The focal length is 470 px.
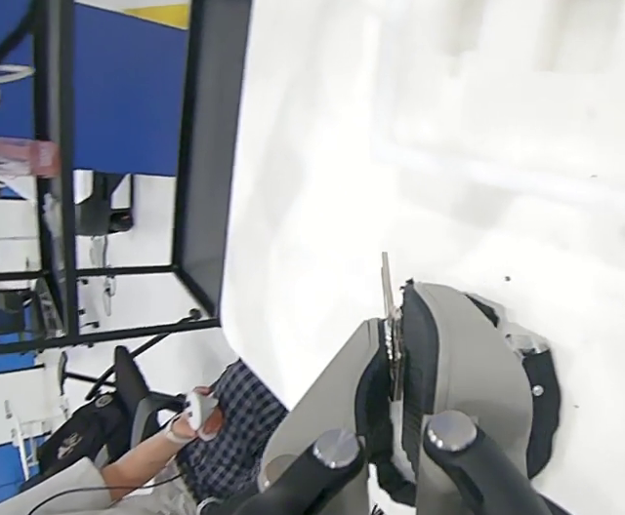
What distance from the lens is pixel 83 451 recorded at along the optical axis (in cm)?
202.6

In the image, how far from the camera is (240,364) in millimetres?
916

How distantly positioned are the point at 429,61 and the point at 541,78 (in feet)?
0.338

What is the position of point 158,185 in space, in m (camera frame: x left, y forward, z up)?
(0.838, 2.829, 0.385)

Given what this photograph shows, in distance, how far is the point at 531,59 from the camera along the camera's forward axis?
297mm

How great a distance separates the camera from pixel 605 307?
0.914 feet

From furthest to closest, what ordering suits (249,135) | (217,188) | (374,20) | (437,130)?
(217,188), (249,135), (374,20), (437,130)

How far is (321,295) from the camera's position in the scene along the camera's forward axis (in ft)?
1.817

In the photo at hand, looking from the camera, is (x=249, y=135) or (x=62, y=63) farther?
(x=62, y=63)

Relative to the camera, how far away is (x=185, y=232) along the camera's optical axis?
4.922ft

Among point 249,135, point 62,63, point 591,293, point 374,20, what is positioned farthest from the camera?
point 62,63

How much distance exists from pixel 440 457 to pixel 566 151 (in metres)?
0.265

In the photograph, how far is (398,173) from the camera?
1.448ft

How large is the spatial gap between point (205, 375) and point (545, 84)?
2294 mm

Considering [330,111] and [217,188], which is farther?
[217,188]

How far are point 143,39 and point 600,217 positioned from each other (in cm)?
193.5

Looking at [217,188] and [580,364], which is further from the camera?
[217,188]

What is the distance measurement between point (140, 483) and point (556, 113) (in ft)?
3.372

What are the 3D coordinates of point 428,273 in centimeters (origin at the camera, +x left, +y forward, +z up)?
(-10.1, 41.3, -1.3)

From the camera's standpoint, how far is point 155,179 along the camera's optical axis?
2.850m

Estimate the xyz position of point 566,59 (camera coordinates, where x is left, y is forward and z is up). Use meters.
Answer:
(-0.156, 0.277, 0.127)

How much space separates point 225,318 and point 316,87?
0.401 m

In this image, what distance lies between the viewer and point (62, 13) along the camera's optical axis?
0.880 metres
